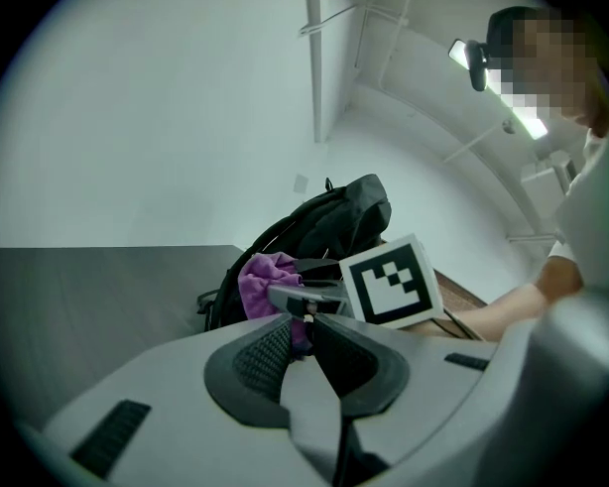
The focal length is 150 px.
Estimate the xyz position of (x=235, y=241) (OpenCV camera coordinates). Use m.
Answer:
(-0.499, -0.014, 1.024)

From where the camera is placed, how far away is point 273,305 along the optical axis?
193 mm

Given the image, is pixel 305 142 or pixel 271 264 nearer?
pixel 271 264

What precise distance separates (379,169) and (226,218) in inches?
74.34

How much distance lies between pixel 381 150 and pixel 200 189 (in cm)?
215.5

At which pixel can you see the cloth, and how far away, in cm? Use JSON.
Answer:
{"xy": [264, 280], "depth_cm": 20.3}

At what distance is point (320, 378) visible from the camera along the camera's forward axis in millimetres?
281

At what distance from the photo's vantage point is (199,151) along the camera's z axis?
0.435 meters

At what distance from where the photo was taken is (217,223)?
756 mm

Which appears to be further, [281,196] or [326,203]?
[281,196]

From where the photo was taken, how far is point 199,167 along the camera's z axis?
0.477 metres

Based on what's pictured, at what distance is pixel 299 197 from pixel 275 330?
177.8 cm

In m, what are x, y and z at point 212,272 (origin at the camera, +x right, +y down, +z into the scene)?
(-0.349, 0.110, 0.512)

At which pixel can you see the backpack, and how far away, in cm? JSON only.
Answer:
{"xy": [328, 225], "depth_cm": 26.1}

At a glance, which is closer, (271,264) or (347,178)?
(271,264)

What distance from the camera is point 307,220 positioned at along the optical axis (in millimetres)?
291

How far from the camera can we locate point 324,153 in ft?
5.723

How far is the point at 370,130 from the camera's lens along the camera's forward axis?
5.607 ft

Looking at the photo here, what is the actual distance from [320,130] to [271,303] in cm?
177.5
